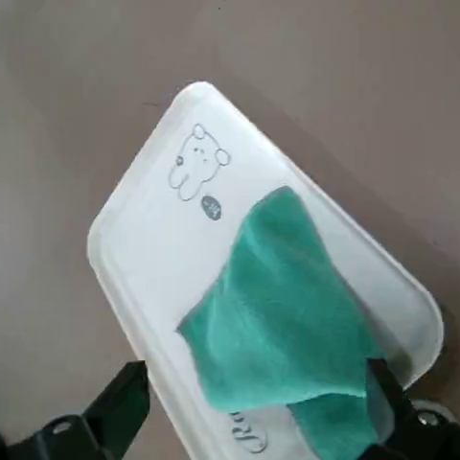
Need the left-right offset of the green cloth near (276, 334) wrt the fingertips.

5 mm right

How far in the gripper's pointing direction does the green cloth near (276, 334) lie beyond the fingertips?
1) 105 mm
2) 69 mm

2)

